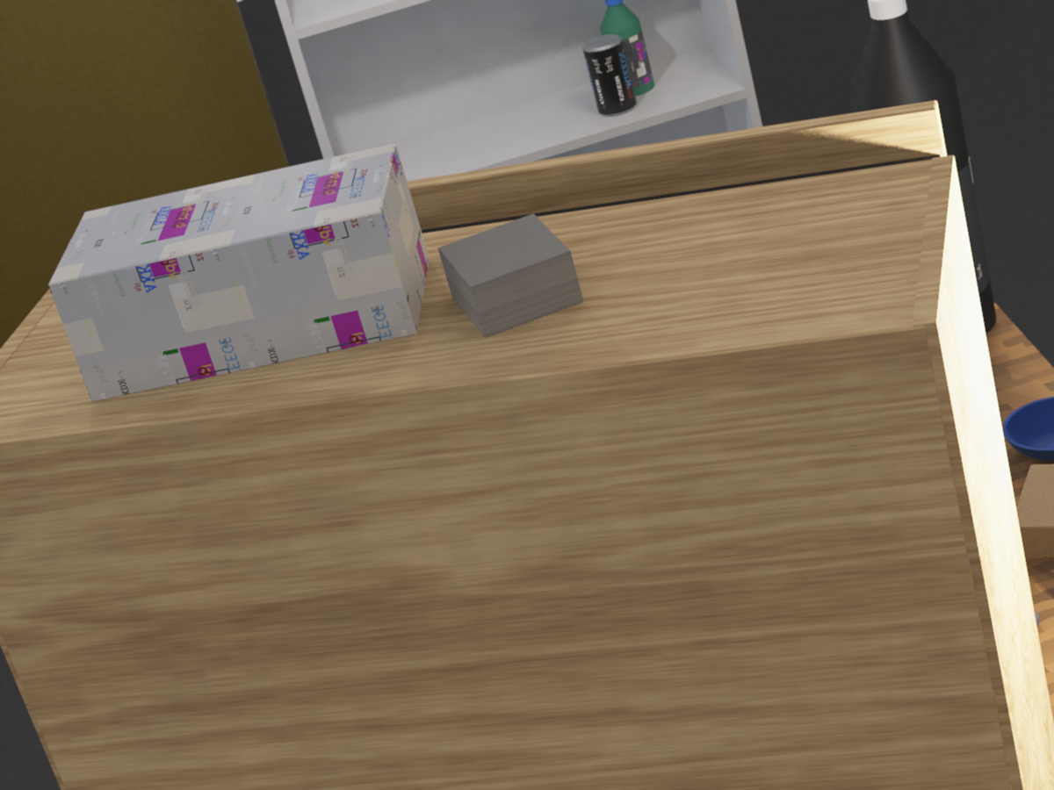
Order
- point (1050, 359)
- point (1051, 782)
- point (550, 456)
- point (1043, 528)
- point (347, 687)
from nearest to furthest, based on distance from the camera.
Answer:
point (550, 456) → point (347, 687) → point (1051, 782) → point (1043, 528) → point (1050, 359)

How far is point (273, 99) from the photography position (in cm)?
541.6

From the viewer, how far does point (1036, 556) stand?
5.593 ft

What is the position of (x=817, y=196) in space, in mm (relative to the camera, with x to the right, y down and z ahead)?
(146, -100, 1171)

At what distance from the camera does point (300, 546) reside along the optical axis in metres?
1.146

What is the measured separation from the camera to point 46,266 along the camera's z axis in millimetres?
3945

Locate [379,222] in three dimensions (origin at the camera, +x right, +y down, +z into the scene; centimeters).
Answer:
(-7.0, -8.3, 111.6)

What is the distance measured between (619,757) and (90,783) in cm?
29.3

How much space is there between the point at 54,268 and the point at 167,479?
9.470 feet

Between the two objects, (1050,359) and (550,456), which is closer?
(550,456)

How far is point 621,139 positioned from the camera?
13.394 feet

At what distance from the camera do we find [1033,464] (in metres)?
1.767

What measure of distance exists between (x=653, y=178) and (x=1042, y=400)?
2.120 ft

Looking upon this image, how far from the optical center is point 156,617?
1.186m

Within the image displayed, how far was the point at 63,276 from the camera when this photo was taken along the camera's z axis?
114.0cm

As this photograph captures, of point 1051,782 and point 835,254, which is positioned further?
point 1051,782

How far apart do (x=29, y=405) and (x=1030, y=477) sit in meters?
0.851
